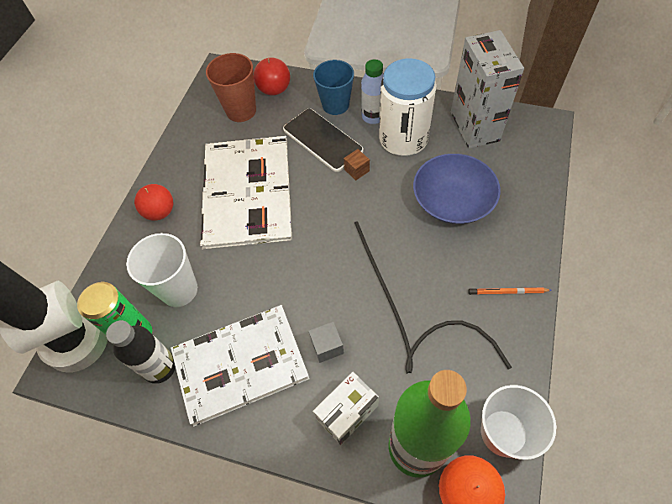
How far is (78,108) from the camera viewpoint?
2.138m

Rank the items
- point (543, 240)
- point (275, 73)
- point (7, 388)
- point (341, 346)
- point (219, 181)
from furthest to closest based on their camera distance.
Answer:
point (7, 388)
point (275, 73)
point (219, 181)
point (543, 240)
point (341, 346)

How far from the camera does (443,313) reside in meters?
0.781

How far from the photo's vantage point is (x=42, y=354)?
0.744 meters

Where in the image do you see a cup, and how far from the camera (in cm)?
(235,94), 92.1 cm

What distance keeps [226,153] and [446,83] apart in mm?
1422

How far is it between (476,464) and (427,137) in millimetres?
545

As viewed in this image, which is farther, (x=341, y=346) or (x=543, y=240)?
(x=543, y=240)

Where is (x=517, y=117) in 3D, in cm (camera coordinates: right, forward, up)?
(33.9, 96.4, 25.1)

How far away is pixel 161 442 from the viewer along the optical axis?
4.815 feet

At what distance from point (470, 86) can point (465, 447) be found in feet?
1.843

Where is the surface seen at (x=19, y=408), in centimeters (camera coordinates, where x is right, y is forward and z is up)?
(-93.9, 153.6, -46.5)

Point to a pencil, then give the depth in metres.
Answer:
(507, 291), 0.784 metres

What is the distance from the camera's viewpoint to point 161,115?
2095 millimetres

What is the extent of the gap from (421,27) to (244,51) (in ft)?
3.147

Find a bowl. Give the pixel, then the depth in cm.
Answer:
(456,188), 88.7 cm

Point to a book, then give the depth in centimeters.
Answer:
[238,365], 74.0 centimeters

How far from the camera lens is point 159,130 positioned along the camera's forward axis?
6.744 feet

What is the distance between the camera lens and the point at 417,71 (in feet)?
2.709

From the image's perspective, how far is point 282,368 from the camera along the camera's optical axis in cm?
73.5

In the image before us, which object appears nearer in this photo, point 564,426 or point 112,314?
point 112,314
